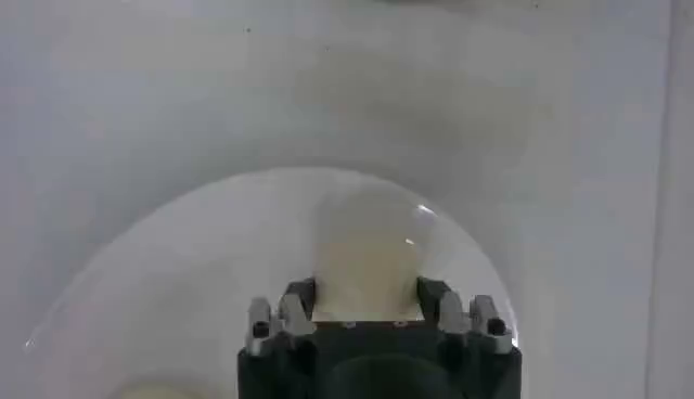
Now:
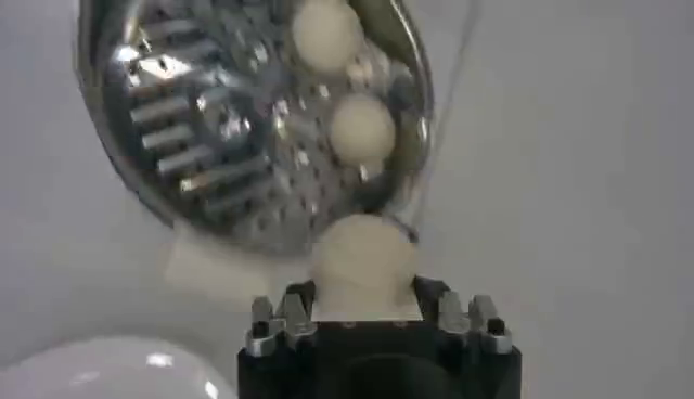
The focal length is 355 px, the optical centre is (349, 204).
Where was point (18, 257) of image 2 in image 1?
[83, 80]
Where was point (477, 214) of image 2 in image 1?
out of view
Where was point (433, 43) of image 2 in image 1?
out of view
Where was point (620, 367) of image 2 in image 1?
out of view
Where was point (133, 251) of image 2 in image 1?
[264, 53]
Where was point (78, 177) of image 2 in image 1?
out of view
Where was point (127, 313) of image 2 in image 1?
[283, 164]
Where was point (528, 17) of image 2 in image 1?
out of view
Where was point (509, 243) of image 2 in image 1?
out of view
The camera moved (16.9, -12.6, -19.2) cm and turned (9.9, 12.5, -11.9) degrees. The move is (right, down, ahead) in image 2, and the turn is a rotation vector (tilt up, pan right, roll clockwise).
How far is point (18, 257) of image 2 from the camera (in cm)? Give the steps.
In image 1: (83, 80)
Lens distortion: small
With the camera's turn undone = (83, 80) rotated by (-9.9, -12.5, 11.9) degrees = (-6, 61)
Shift in y = 61 − 257 = -196 px
Pixels from centre = 61 − 204 = -143 px
Depth = (focal length × move down − pixels from centre × move ahead) / shift = (355 × (-12.6) − (-143) × (-19.2)) / (-196) = (-4473 − 2745.6) / (-196) = -7218.6 / (-196) = 36.8 cm
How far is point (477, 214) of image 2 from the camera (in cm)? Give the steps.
In image 1: out of view, so can't triangulate
Depth by eye ≈ 51.6 cm
